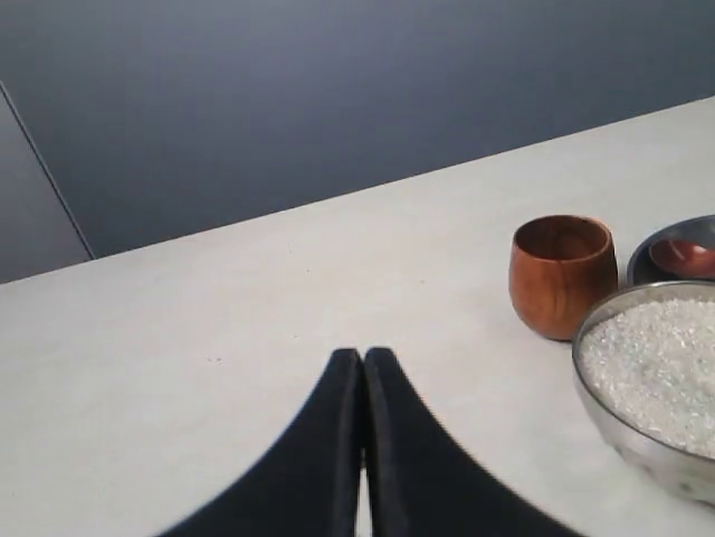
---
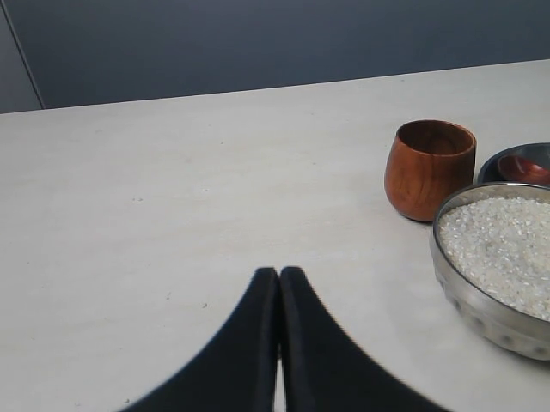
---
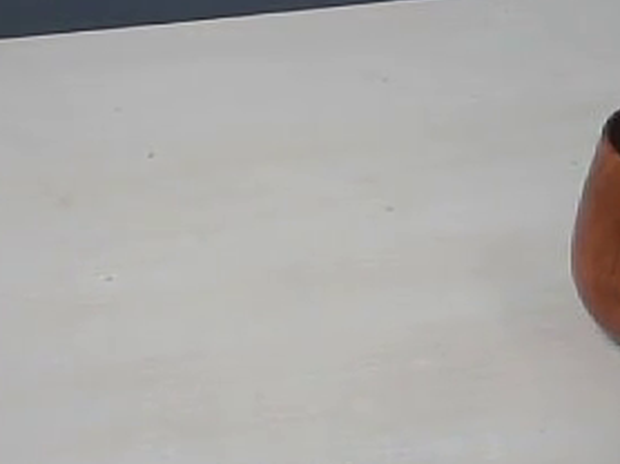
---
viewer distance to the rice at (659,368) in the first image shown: 30.9 cm
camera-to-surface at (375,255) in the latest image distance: 46.0 cm
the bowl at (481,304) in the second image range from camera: 25.0 cm
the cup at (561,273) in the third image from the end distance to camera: 37.2 cm
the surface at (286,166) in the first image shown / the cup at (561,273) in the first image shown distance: 67.8 cm
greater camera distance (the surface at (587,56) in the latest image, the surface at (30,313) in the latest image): the surface at (587,56) in the latest image
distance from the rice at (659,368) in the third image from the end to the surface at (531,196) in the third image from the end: 33.1 cm
